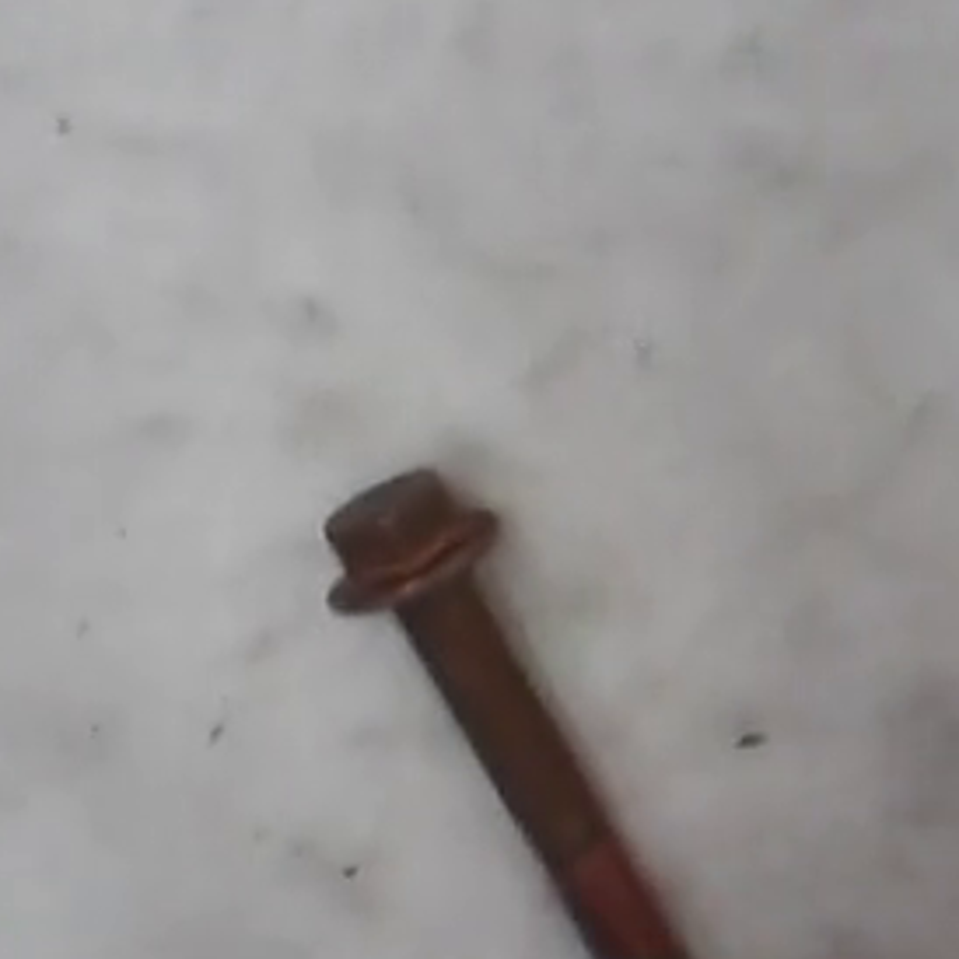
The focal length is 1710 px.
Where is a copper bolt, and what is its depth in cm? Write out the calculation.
Pixel: (407, 537)
Edges: (379, 484), (571, 919)
Size in the image = √((571 - 379)² + (919 - 484)²) = 475 px
Real size ≈ 5.5 cm
Depth = focal length × real size / size in the image = 1710 × 5.5 / 475 = 19.8 cm
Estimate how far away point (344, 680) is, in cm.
19.7
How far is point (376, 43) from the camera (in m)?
0.180
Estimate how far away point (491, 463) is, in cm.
19.1
